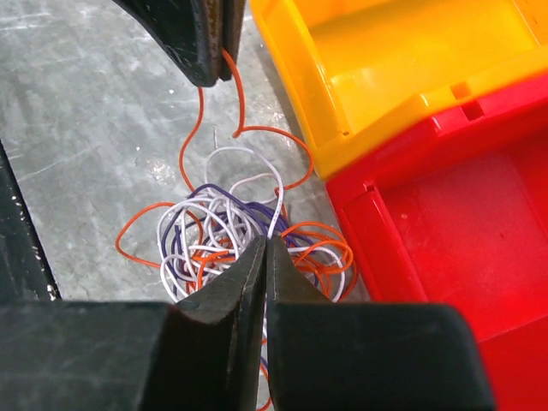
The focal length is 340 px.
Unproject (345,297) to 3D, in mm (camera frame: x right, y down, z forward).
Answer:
(37, 54, 193)

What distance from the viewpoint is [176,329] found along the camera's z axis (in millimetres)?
35

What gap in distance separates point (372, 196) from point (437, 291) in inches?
3.04

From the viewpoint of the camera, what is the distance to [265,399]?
0.08 m

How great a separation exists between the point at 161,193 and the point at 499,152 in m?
0.21

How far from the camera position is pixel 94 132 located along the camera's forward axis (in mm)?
223

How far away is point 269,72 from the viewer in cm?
22.5

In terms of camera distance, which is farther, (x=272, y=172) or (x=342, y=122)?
(x=272, y=172)

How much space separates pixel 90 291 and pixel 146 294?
0.116 ft

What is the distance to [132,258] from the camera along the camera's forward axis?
0.667ft

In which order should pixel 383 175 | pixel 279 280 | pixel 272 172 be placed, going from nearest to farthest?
pixel 279 280 < pixel 383 175 < pixel 272 172

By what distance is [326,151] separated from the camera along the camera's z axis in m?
0.17

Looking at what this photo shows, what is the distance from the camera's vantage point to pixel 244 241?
189 mm

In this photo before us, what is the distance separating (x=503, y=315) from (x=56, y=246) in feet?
0.88

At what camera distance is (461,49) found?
0.22 m

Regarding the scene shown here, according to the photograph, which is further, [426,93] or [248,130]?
[248,130]

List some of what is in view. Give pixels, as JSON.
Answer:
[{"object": "white cable", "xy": [276, 218]}]

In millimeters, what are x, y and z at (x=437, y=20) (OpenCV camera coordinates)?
(105, -123, 223)
